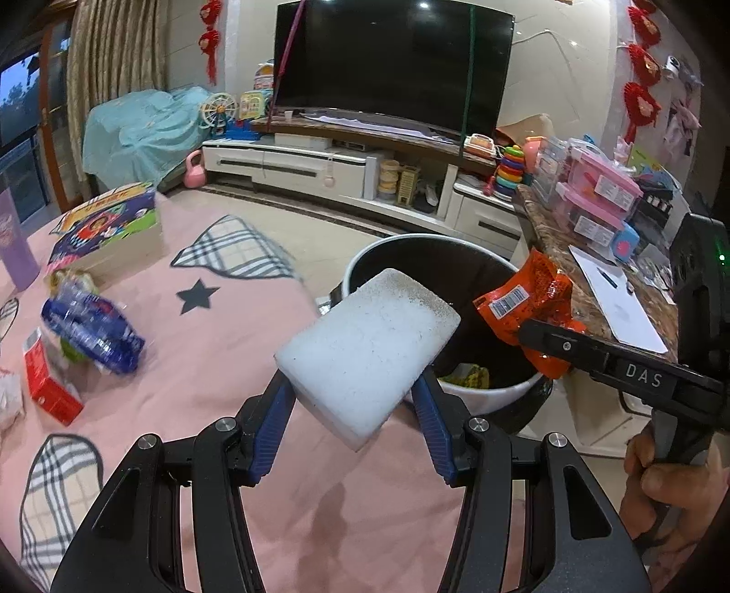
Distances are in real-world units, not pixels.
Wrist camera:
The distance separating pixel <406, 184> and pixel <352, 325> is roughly 1232 mm.
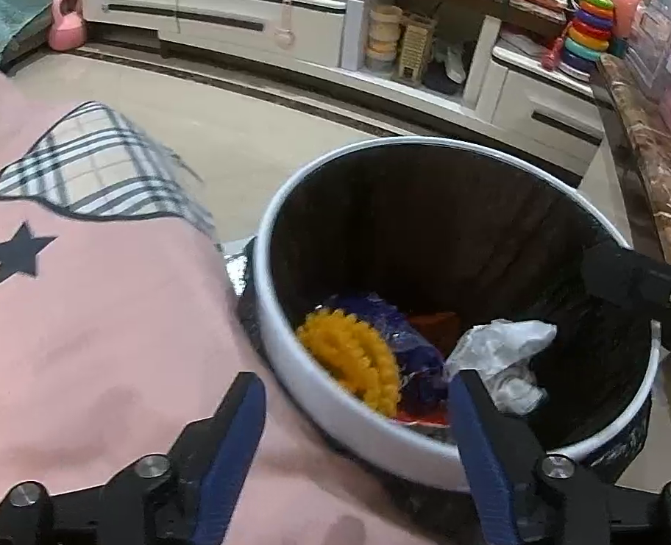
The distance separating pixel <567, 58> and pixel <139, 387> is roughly 1131 mm.
